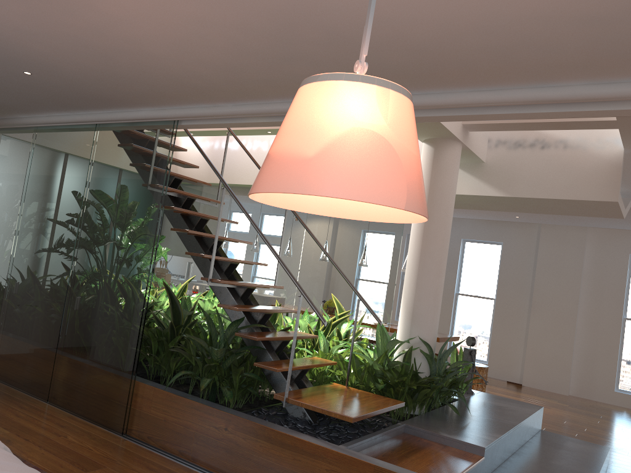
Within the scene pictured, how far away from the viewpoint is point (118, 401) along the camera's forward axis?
3.90 m

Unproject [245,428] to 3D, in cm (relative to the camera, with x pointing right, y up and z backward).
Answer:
(-43, -118, -337)

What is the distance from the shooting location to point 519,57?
2277 millimetres

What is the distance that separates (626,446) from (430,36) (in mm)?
5481

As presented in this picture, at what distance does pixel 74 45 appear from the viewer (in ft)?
9.55

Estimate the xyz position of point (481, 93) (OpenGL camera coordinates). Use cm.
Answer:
(81, 70, -267)

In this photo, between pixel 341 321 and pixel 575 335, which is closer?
pixel 341 321

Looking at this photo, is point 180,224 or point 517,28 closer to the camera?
point 517,28

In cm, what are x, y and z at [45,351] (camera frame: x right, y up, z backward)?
(-220, -93, -445)

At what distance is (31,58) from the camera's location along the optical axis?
3248 millimetres

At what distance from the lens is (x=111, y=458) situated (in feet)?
11.2

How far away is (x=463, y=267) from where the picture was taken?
32.8ft

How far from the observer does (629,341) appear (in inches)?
331

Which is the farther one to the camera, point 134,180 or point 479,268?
point 479,268

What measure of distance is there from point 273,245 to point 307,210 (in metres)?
5.23

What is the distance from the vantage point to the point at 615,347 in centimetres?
843

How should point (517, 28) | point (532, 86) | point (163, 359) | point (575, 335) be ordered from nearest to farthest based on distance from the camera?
point (517, 28), point (532, 86), point (163, 359), point (575, 335)

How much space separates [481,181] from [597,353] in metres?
5.08

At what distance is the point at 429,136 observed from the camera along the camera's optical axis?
14.7ft

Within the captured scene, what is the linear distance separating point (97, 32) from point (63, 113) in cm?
218

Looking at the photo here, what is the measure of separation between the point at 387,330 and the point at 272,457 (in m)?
2.53

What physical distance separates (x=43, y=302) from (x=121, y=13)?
2973 millimetres

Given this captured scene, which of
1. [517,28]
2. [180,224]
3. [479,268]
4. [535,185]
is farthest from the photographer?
[479,268]
